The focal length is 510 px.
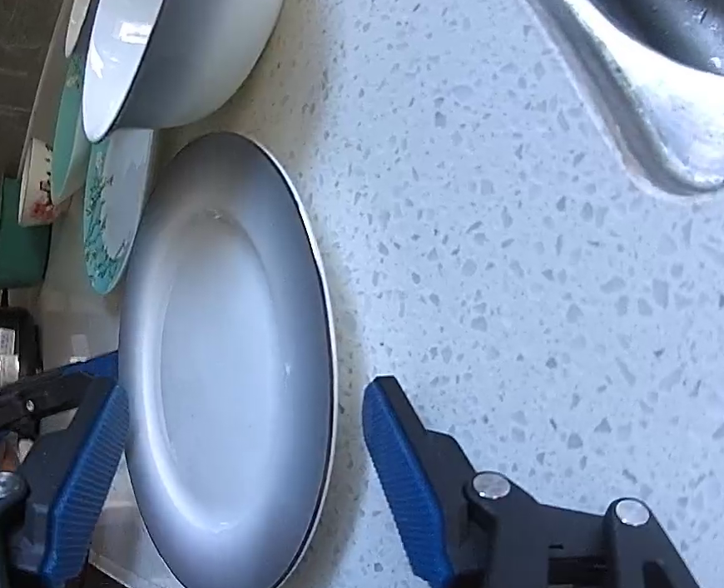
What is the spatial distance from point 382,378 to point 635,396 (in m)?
0.060

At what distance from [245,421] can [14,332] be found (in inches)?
25.91

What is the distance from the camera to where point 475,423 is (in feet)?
0.371

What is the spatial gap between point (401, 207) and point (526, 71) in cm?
4.9

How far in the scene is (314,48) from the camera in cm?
16.4

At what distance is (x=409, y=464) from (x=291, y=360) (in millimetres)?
73

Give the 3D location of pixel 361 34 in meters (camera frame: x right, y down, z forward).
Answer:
(0.003, -0.081, 0.146)

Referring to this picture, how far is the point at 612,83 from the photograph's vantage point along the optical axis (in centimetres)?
10.5

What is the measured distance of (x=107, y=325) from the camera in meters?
0.342

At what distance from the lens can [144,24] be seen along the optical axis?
0.746ft

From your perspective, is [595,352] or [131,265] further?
[131,265]

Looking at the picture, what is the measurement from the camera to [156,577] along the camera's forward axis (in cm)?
24.8

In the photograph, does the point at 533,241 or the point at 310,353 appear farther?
the point at 310,353

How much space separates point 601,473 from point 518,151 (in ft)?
0.229

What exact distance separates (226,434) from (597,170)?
16.1 cm

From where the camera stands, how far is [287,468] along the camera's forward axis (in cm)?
15.3

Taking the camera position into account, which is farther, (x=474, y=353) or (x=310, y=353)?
(x=310, y=353)

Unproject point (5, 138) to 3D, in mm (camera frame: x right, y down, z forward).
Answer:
(-531, -235, 603)

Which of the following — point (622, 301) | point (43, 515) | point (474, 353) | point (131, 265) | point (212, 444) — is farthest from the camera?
point (131, 265)

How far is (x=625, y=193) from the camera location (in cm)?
8.9

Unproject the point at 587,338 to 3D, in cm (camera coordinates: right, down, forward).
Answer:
(4.5, 0.9, 9.4)

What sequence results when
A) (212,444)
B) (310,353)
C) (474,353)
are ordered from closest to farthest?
1. (474,353)
2. (310,353)
3. (212,444)

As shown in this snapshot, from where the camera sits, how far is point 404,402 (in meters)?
0.114
